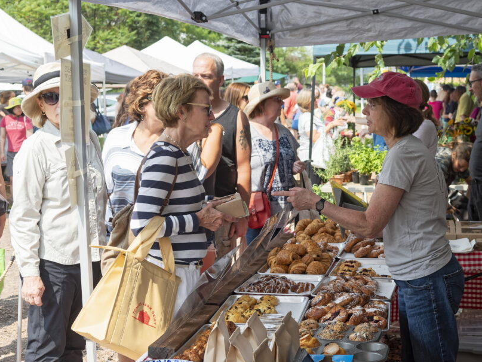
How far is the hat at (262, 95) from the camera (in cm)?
530.0
